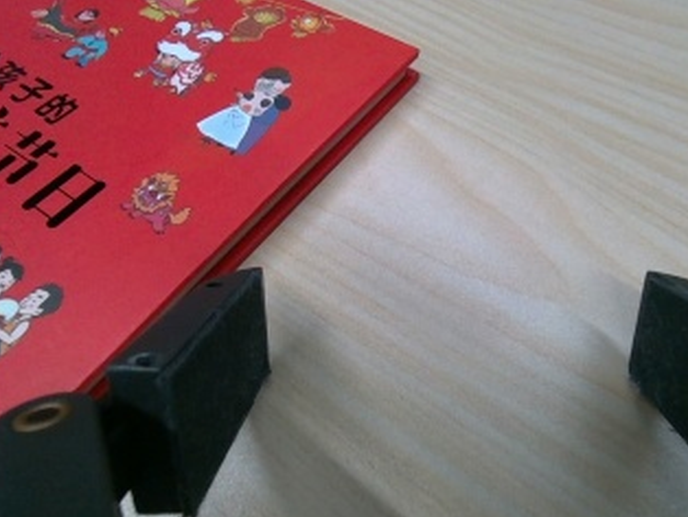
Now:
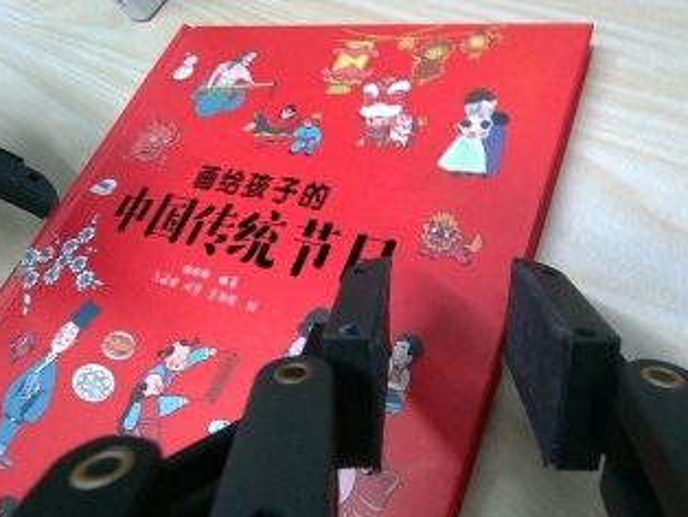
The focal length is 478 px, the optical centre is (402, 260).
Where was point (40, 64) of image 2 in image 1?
out of view
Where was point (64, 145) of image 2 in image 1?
out of view
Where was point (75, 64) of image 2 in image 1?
out of view
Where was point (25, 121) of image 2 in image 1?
out of view
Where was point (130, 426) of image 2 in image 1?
out of view
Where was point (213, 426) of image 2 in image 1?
out of view
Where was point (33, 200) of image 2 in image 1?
out of view
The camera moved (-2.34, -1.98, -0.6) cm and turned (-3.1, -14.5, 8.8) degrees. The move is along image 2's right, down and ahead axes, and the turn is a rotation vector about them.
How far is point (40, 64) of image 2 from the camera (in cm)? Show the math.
Match in image 1: out of view, so can't triangulate
Depth by eye ~ 26.0 cm
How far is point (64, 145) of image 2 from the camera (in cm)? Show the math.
Match in image 1: out of view, so can't triangulate
Depth by eye ~ 21.9 cm
